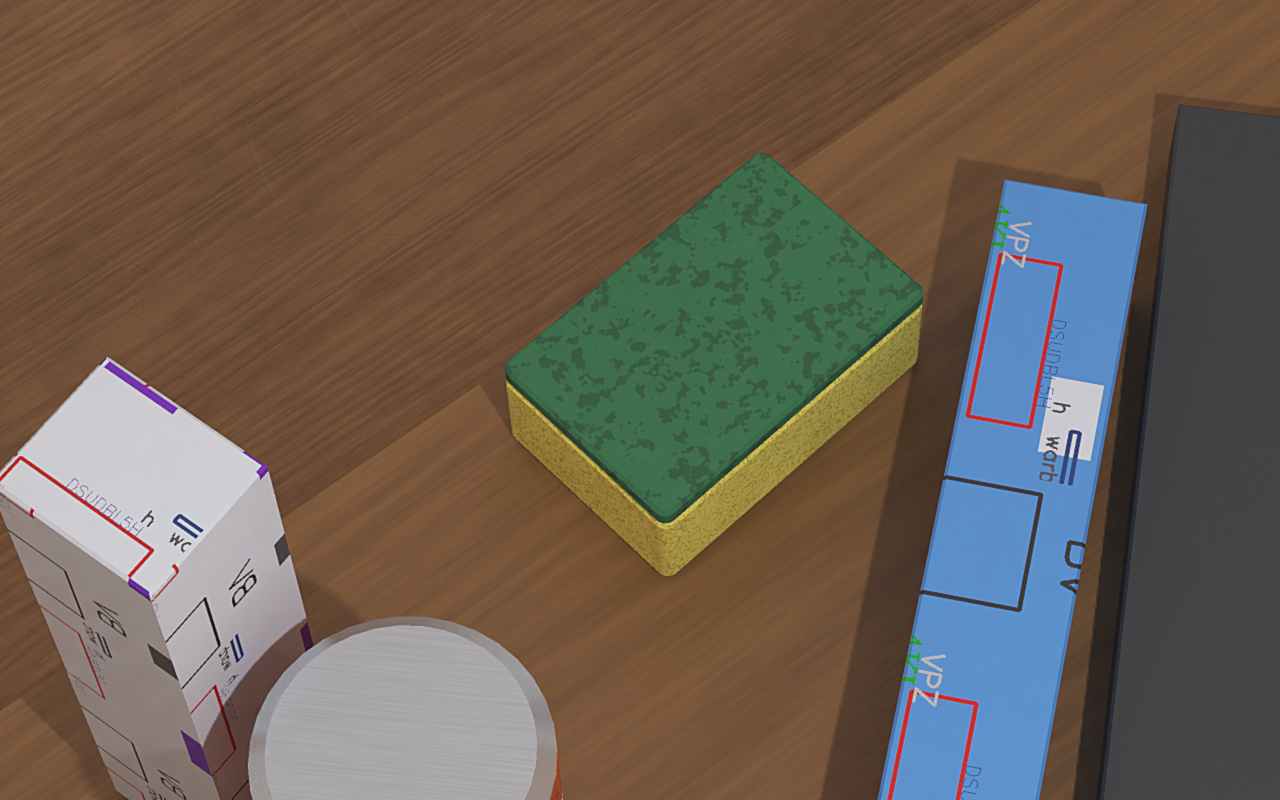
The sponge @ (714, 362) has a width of 6.8cm.
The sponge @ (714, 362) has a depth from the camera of 89.8cm.
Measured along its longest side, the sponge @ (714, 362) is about 9.9cm.
